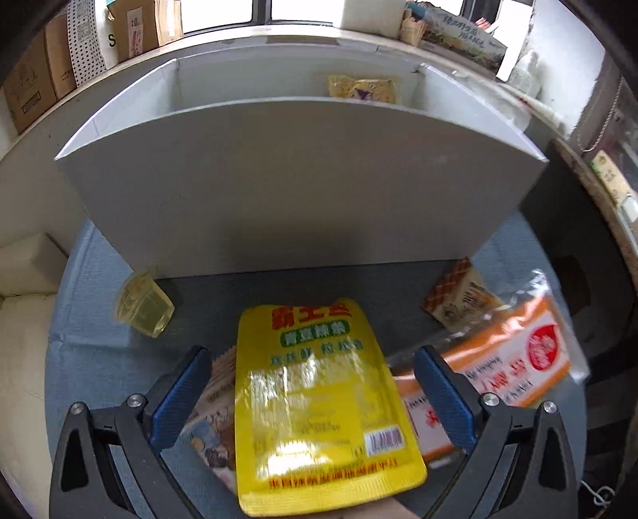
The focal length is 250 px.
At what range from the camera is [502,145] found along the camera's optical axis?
0.085 metres

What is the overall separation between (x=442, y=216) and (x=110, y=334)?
0.814 feet

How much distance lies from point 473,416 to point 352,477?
0.194 feet

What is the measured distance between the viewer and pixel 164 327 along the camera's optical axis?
5.54 inches

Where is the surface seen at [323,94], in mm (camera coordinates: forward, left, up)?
(219, -9, 205)

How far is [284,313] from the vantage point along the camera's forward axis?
0.137m

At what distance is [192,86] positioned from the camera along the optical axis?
7.24 inches

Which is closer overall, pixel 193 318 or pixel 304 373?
pixel 304 373

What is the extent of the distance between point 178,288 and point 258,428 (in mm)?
114

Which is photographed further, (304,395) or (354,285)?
(354,285)

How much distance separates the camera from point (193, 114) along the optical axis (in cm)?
6.6

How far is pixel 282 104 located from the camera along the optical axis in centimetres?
7.0

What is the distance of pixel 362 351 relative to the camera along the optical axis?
11.8 cm

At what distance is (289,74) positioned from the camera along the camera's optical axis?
0.643 feet

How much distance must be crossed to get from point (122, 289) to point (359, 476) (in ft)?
0.538

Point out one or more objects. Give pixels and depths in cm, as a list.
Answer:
- yellow snack pouch (319, 399): 10.2 cm

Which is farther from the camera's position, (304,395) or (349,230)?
(349,230)

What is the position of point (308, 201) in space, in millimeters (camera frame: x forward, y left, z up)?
(116, 3, 37)
